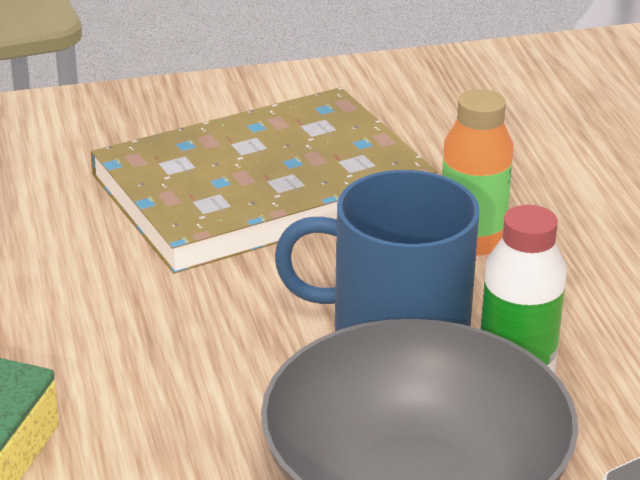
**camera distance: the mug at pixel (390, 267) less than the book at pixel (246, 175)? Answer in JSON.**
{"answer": true}

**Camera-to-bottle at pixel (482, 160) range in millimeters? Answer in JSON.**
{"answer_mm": 1049}

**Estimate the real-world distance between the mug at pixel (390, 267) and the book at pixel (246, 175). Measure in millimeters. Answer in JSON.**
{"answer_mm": 209}

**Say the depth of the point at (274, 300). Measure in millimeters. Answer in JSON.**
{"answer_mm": 1045}

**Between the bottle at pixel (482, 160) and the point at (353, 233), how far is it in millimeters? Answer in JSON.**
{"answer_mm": 134}

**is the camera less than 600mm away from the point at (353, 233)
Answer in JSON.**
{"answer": false}

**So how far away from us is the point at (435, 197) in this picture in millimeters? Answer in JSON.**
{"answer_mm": 1012}

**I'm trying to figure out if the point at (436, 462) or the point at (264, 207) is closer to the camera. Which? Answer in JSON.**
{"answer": "point at (436, 462)"}

